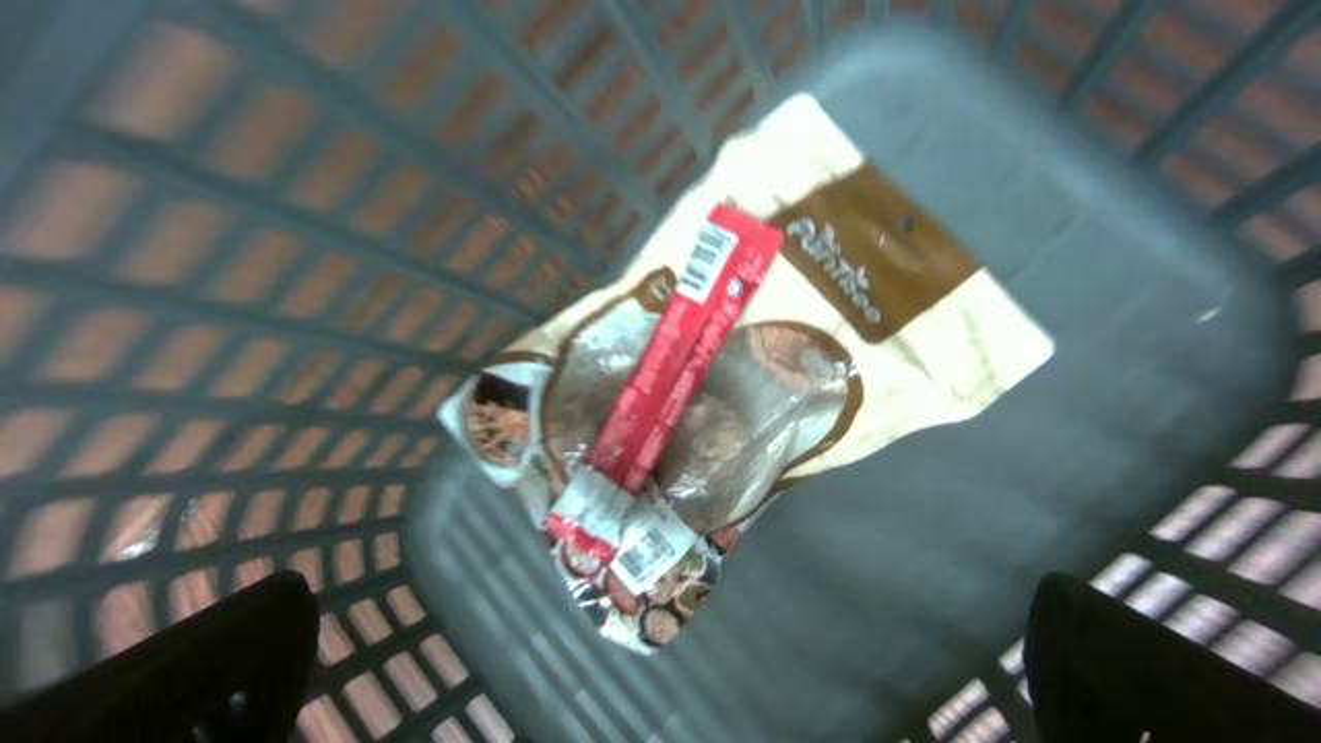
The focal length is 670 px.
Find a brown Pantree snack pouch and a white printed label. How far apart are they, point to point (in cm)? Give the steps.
Brown Pantree snack pouch: pixel (882, 341), depth ~ 26.8 cm
White printed label: pixel (717, 240), depth ~ 28.2 cm
Offset in the image plane ~ 7.8 cm
Depth offset = 28.2 - 26.8 = 1.4 cm
Straight-line distance = sqrt(offset in the image plane**2 + depth offset**2) = sqrt(7.8**2 + 1.4**2) = 7.9 cm
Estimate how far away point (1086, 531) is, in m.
0.26
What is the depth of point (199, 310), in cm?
18.3
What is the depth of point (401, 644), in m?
0.30
